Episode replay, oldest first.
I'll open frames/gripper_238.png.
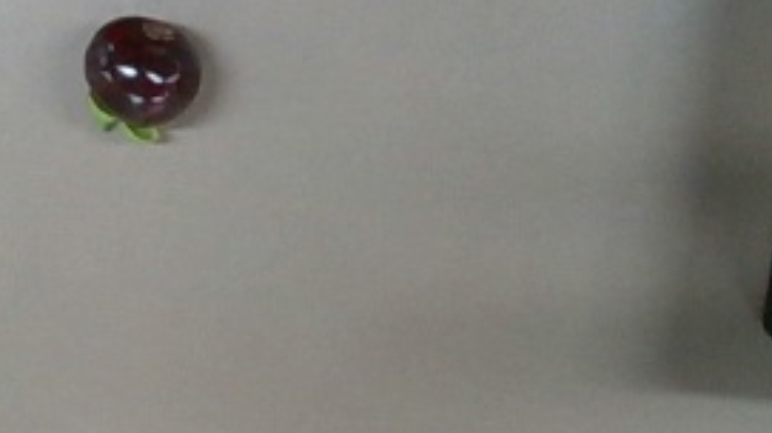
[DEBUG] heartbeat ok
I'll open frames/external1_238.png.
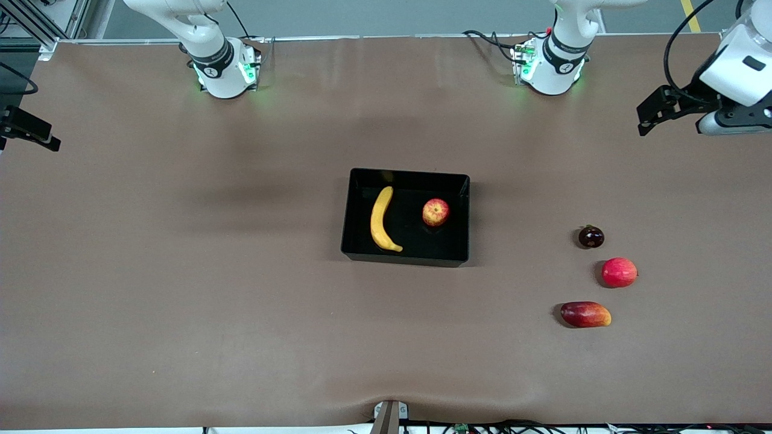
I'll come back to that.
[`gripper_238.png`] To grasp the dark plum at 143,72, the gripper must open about 5.9 cm.
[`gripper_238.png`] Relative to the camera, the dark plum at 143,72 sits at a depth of 56.5 cm.
